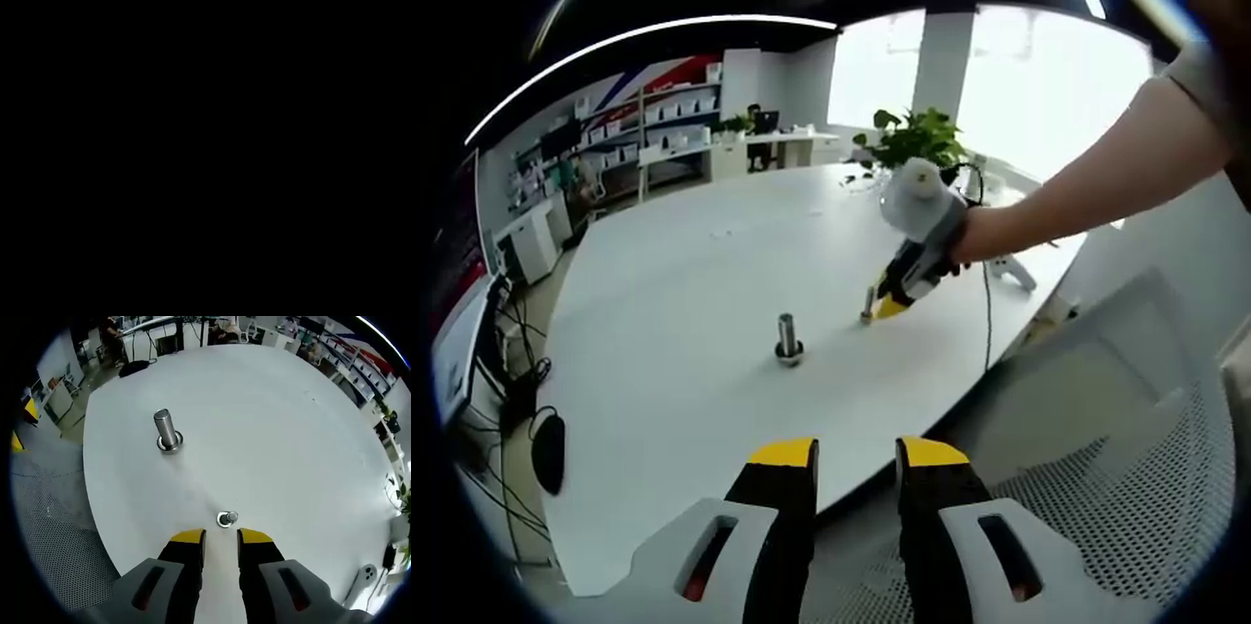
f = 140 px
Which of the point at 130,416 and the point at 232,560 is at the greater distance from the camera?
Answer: point at 130,416
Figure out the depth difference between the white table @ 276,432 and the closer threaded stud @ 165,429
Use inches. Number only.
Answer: 2.9
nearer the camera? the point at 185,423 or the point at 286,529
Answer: point at 286,529
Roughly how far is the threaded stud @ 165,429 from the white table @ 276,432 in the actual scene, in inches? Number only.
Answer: 7.2
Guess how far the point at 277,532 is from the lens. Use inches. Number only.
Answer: 6.0
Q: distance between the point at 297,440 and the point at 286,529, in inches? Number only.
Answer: 6.4
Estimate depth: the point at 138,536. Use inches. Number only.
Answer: 5.4
